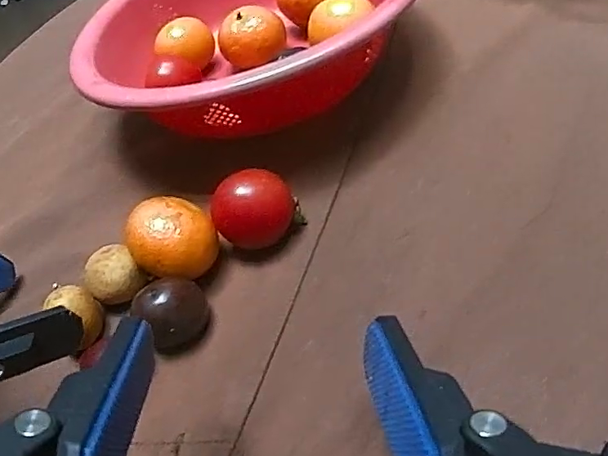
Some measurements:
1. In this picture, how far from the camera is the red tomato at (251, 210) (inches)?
7
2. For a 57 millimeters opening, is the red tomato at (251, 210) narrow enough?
Yes.
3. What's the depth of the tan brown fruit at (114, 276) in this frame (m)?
0.19
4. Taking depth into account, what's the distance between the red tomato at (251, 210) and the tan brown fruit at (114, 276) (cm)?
6
